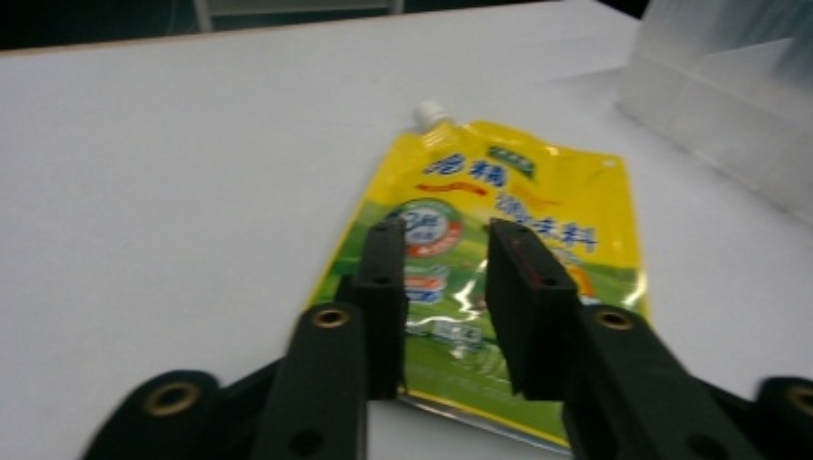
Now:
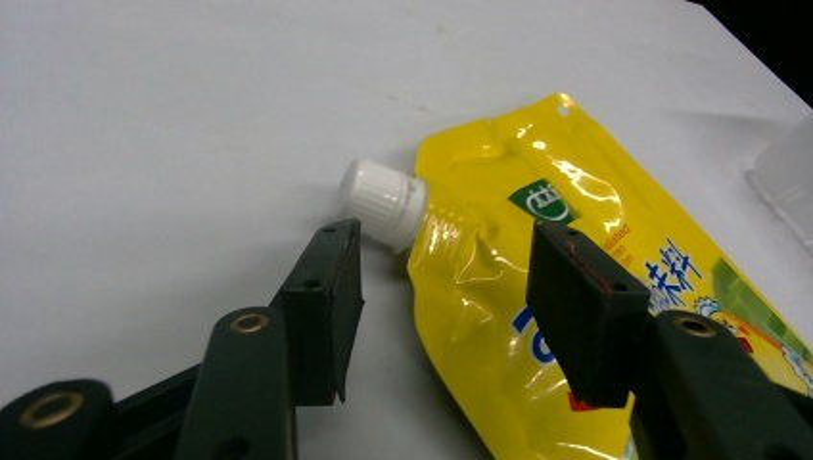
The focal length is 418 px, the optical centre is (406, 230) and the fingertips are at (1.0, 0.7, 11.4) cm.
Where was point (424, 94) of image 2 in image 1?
[370, 118]
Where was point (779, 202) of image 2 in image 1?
[640, 114]
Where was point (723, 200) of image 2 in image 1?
[599, 124]
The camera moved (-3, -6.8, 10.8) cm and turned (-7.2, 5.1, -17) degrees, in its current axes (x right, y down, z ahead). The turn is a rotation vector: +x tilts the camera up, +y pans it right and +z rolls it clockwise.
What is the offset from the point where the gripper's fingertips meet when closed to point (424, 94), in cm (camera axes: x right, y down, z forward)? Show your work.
In image 1: (370, 118)
Lens distortion: small
Without the rotation = (370, 118) rotated by (7.2, -5.1, 17) degrees = (375, 47)
Disparity in x = 375 - 424 = -49 px
Pixels from centre = 375 - 406 = -31 px
Depth = (focal length × move right - pixels from centre × move ahead) / disparity = (418 × (-3) - (-31) × 10.8) / (-49) = (-1254 - (-334.8)) / (-49) = -919.2 / (-49) = 18.8 cm
Right of the camera = (x - centre x) × depth / focal length = (424 - 406) × 18.8 / 418 = 0.8 cm
Down from the camera = (y - centre y) × depth / focal length = (94 - 230) × 18.8 / 418 = -6.1 cm
Offset = (right, down, depth) - fingertips = (0.8, -6.1, 18.8) - (1.0, 0.7, 11.4) = (-0.2, -6.8, 7.4) cm
Between the fingers? no
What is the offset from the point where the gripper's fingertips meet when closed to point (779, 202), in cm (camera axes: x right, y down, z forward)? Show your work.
In image 1: (640, 114)
Lens distortion: small
Without the rotation = (640, 114) rotated by (7.2, -5.1, 17) degrees = (631, 131)
Disparity in x = 631 - 779 = -148 px
Pixels from centre = 631 - 406 = 225 px
Depth = (focal length × move right - pixels from centre × move ahead) / disparity = (418 × (-3) - 225 × 10.8) / (-148) = (-1254 - 2430) / (-148) = -3684 / (-148) = 24.9 cm
Right of the camera ≈ 22.5 cm
Down from the camera ≈ -1.7 cm
Offset = (right, down, depth) - fingertips = (22.5, -1.7, 24.9) - (1.0, 0.7, 11.4) = (21.5, -2.4, 13.5) cm
Between the fingers? no
